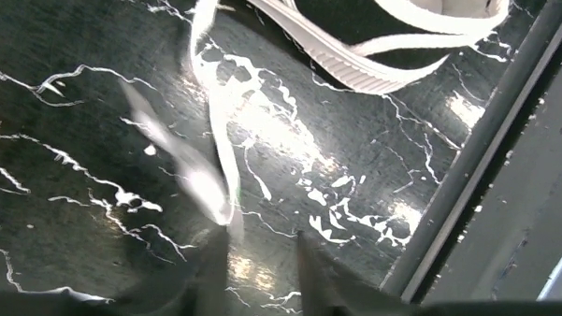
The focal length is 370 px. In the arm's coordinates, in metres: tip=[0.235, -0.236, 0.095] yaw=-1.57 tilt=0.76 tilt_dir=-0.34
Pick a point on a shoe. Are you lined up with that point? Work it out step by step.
Shoe: at (381, 23)
Going straight down, the gripper lands at: (224, 200)
Gap right in the picture ≈ 0.057 m
Gap up in the picture ≈ 0.091 m
Picture right, in the arm's axes = (cos(yaw), sin(yaw)) = (cos(-1.57), sin(-1.57)) = (0.001, -1.000)
Picture up, in the arm's axes = (-sin(yaw), cos(yaw)) = (1.000, 0.001)
Move = gap right × picture right + gap up × picture up = 0.057 × (0.001, -1.000) + 0.091 × (1.000, 0.001) = (0.091, -0.057) m
New position = tip + move = (0.235, -0.236) + (0.091, -0.057) = (0.326, -0.293) m
Length of the move = √(0.091² + (-0.057)²) = 0.107 m
Lined up (within 0.02 m)? 0.107 ≥ 0.02, so no
